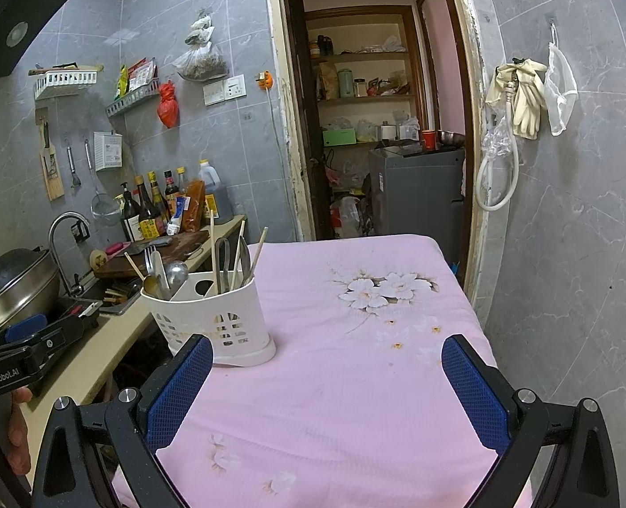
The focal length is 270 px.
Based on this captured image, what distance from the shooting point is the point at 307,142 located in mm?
1029

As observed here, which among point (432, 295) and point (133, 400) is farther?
point (432, 295)

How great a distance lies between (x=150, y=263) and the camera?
0.38 m

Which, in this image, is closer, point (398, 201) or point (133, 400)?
point (133, 400)

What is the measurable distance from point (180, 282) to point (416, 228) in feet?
4.14

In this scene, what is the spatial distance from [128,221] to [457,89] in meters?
1.80

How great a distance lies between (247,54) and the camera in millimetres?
777

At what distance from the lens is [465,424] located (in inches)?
8.71

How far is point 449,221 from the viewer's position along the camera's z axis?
133.8 cm

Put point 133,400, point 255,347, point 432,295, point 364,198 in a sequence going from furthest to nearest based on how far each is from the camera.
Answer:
point 364,198 → point 432,295 → point 255,347 → point 133,400

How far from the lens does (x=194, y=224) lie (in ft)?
3.08

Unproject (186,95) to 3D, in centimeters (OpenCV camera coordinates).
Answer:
(-50.6, -62.6, 86.0)

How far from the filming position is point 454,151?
1179mm

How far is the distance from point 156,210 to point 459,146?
58.00 inches

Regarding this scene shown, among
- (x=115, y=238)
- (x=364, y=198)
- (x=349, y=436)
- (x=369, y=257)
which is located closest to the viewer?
(x=349, y=436)

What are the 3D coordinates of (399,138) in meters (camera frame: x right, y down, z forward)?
(0.664, -0.905, 1.917)

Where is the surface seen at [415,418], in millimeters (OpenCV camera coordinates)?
(114, 185, 250)

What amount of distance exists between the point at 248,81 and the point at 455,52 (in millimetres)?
1181

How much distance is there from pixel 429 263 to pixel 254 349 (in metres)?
0.40

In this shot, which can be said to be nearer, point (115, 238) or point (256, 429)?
point (256, 429)

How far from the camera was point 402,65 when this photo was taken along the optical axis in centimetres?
178.2

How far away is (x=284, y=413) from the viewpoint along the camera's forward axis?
0.28 m

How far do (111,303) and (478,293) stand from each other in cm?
144.2
